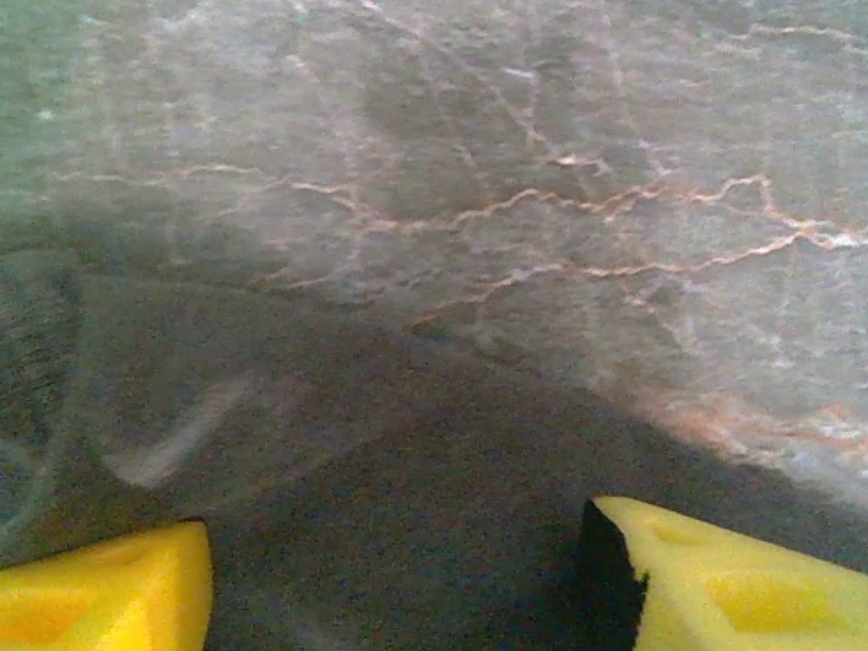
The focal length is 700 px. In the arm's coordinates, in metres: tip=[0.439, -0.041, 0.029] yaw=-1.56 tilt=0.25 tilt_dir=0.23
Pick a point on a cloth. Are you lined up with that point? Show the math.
Cloth: at (389, 485)
Going straight down, the gripper lands at: (397, 494)
Offset right in the picture: about -0.002 m
Offset up in the picture: about 0.001 m
Picture right, in the arm's axes = (cos(yaw), sin(yaw)) = (cos(-1.56), sin(-1.56)) = (0.011, -1.000)
Picture up, in the arm's axes = (-sin(yaw), cos(yaw)) = (1.000, 0.011)
Move = offset right * picture right + offset up * picture up = -0.002 * (0.011, -1.000) + 0.001 * (1.000, 0.011) = (0.001, 0.002) m
Goal = tip + move = (0.439, -0.041) + (0.001, 0.002) = (0.440, -0.039) m
Distance to move = sqrt(0.001^2 + 0.002^2) = 0.002 m
Lined up (within 0.02 m)? 0.002 < 0.02, so yes
